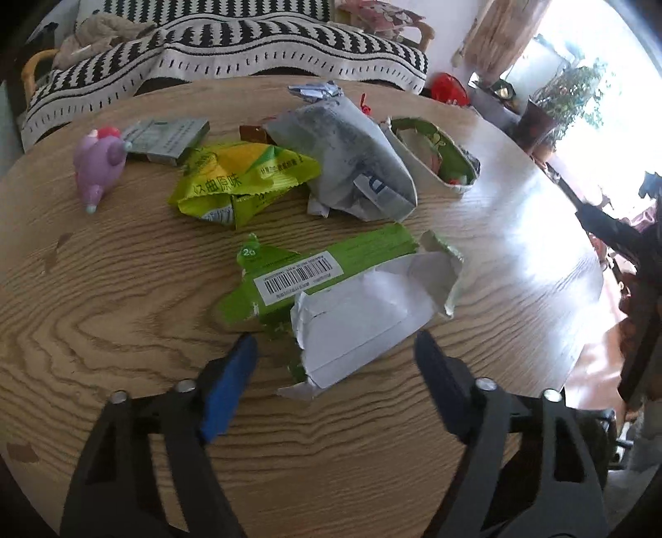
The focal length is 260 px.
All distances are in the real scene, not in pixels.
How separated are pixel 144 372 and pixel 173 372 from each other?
0.061ft

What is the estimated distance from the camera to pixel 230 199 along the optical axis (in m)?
0.117

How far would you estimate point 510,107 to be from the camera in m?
1.720

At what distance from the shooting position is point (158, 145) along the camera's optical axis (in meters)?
0.166

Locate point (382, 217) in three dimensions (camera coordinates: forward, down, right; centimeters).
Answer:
(17.1, -3.5, 3.5)

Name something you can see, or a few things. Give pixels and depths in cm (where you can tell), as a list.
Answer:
- torn green carton (331, 286): 11.7 cm
- shiny yellow-green plastic wrapper (244, 178): 11.9 cm
- smooth purple plastic toy (101, 164)

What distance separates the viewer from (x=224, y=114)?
0.745 ft

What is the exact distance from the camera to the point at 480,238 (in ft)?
0.712

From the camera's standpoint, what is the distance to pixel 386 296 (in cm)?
12.1

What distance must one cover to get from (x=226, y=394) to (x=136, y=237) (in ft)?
0.428

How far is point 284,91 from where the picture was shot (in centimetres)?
28.4

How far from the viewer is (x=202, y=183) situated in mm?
108

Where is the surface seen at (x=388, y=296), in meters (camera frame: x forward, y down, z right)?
(0.122, 0.013, 0.028)

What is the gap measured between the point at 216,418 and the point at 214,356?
57 millimetres

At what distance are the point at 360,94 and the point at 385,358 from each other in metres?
0.381

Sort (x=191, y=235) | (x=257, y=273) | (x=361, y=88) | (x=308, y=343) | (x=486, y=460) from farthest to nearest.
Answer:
1. (x=361, y=88)
2. (x=191, y=235)
3. (x=257, y=273)
4. (x=308, y=343)
5. (x=486, y=460)

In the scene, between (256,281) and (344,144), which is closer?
(256,281)
